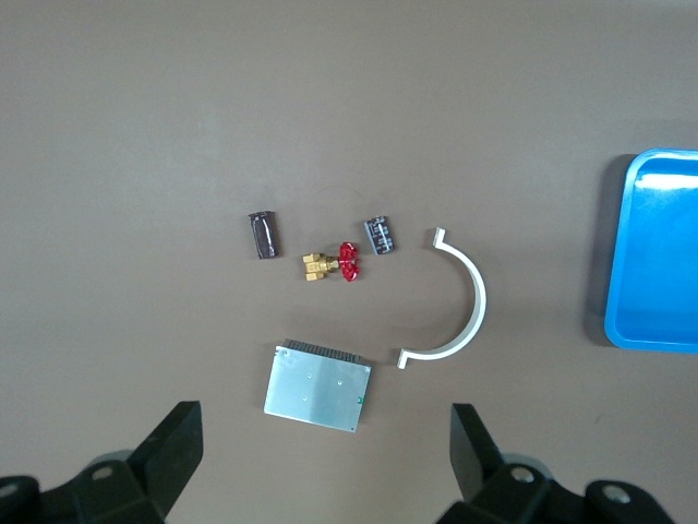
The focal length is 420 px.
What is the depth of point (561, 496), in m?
0.10
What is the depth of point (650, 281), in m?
0.58
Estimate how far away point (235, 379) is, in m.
0.61
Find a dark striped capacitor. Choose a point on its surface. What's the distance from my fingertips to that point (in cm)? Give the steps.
Where the fingertips would meet: pixel (325, 426), depth ~ 16.4 cm
Dark striped capacitor: pixel (381, 234), depth ~ 55.4 cm
Ahead = object depth - fingertip depth = 55.4 - 16.4 = 39.0 cm
Right of the fingertips ~ 4.8 cm
Down from the fingertips ~ -10.5 cm
Straight-line distance = sqrt(ahead**2 + right**2 + down**2) = sqrt(39.0**2 + 4.8**2 + (-10.5)**2) = 40.7 cm
